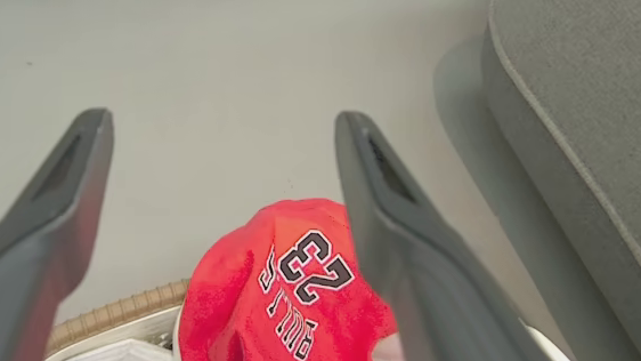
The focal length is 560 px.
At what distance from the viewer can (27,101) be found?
17.93 inches

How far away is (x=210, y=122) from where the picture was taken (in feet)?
1.67

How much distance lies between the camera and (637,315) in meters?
0.47

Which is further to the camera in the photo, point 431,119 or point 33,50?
point 431,119

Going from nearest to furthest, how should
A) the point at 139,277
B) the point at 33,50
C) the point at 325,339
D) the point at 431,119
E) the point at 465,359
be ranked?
1. the point at 465,359
2. the point at 325,339
3. the point at 139,277
4. the point at 33,50
5. the point at 431,119

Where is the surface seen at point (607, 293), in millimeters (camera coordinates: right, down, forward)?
(220, 84, 496)

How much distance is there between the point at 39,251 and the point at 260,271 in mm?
214

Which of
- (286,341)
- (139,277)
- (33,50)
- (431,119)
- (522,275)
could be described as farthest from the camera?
(431,119)

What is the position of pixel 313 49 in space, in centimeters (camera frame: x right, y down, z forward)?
(-0.6, -13.9, 59.0)

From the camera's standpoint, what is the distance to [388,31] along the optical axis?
63.9 cm

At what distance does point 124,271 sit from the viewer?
1.388 ft

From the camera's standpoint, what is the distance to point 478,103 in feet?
2.07

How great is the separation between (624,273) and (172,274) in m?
0.33

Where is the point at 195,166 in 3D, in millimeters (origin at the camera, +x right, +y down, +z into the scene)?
(-108, -12, 483)

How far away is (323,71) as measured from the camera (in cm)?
58.1

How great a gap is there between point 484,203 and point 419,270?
0.50 metres

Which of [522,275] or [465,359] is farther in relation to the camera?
[522,275]

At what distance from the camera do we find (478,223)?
557 millimetres

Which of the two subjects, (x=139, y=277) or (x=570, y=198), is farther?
(x=570, y=198)

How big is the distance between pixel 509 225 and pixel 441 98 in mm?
143

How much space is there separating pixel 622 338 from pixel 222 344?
1.337 feet

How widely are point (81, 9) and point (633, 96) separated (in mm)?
473

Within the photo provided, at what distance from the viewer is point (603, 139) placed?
1.442 feet
